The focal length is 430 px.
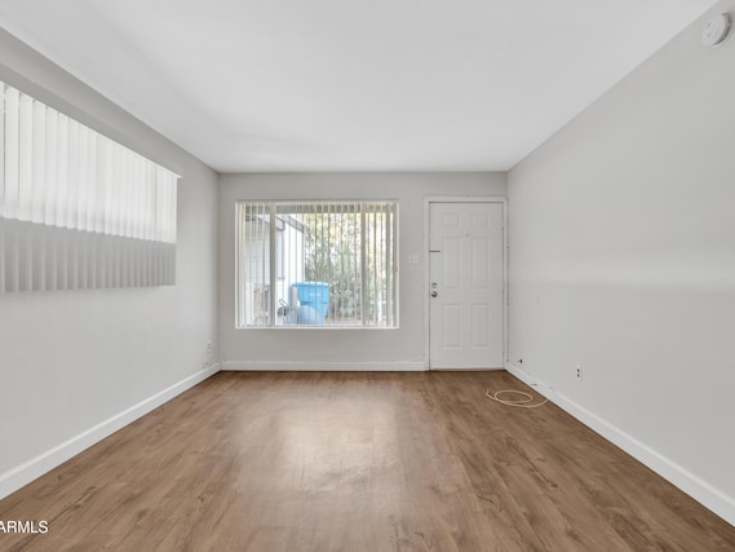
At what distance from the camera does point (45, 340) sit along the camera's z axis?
254 cm

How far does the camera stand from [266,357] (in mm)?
5189

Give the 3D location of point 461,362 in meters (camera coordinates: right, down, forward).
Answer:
(1.13, 1.04, 5.18)

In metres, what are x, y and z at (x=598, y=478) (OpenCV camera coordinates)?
(1.29, 1.14, 2.41)

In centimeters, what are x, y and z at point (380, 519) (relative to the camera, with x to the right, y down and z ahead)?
(6, 113, 202)

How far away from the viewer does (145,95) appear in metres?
3.07

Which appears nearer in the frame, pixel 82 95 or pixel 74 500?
pixel 74 500

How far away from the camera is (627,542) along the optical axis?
184cm

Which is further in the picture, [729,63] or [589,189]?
[589,189]

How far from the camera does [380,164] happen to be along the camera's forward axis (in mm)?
4863

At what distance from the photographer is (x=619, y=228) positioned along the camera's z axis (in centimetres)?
291

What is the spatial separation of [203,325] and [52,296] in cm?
221

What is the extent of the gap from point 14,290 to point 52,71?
4.40 ft

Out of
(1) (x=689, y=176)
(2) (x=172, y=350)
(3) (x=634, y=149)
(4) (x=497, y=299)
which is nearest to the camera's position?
(1) (x=689, y=176)

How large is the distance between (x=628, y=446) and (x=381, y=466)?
1.59 meters

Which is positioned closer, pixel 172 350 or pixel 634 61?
pixel 634 61

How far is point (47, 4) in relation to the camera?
81.5 inches

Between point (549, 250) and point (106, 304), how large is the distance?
3.71 metres

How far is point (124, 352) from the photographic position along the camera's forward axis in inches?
130

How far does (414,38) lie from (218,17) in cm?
102

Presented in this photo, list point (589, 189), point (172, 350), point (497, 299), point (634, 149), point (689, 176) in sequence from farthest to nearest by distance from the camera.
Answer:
1. point (497, 299)
2. point (172, 350)
3. point (589, 189)
4. point (634, 149)
5. point (689, 176)

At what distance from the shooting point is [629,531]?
6.27 ft

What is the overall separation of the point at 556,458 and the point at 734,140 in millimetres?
1969
